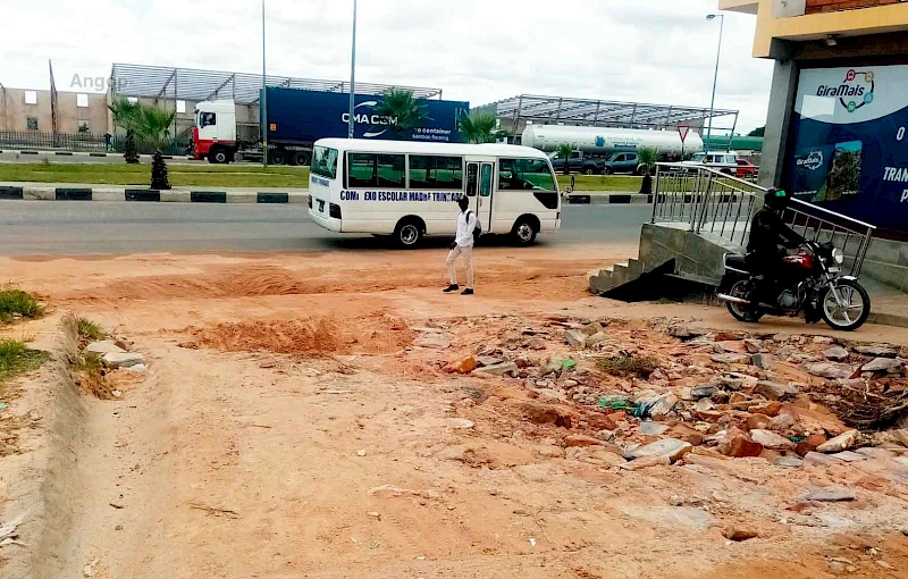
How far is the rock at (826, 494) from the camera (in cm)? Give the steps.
Edges: (804, 496), (854, 496)
True size ≈ 27.2 cm
Size in the image = 854 - 804 = 50 px
Focal length ≈ 740 px
Depth = focal length · true size / size in the image = 740 · 27.2 / 50 = 402.6 cm
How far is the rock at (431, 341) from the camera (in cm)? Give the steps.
Edges: (413, 341), (450, 344)
True size ≈ 36.7 cm
Size in the image = √((450 - 413)² + (344 - 341)²) = 37 px
Depth = focal length · true size / size in the image = 740 · 36.7 / 37 = 734.0 cm
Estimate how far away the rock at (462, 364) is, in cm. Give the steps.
Edges: (443, 369), (478, 362)
True size ≈ 30.2 cm
Size in the image = √((478 - 443)² + (369 - 362)²) = 36 px
Depth = focal length · true size / size in the image = 740 · 30.2 / 36 = 620.8 cm
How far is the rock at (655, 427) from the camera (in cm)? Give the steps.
Edges: (639, 424), (668, 428)
True size ≈ 19.9 cm
Size in the image = √((668 - 639)² + (428 - 424)²) = 29 px
Depth = focal length · true size / size in the image = 740 · 19.9 / 29 = 507.8 cm
